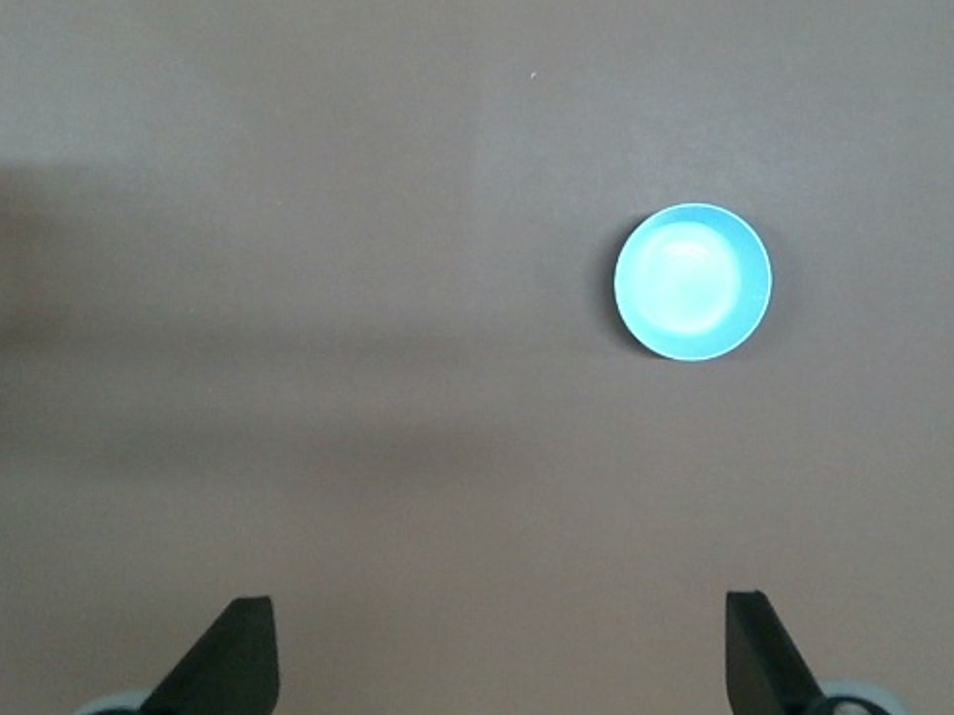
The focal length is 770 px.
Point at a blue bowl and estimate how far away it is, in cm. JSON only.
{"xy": [694, 265], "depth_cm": 62.3}
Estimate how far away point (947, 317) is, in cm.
63.4
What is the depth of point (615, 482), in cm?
64.7
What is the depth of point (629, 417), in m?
0.64
